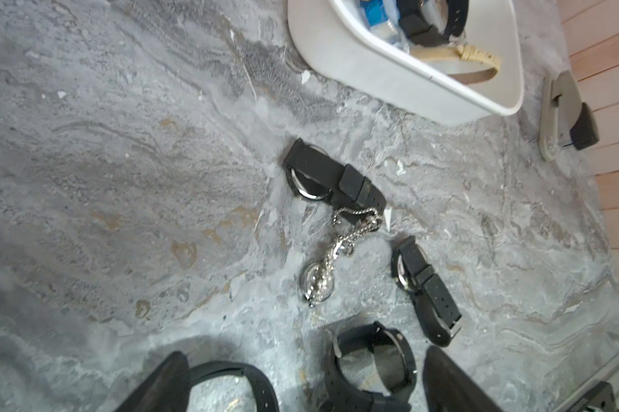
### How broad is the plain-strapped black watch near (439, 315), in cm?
2.9cm

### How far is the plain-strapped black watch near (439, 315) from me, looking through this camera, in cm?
24.1cm

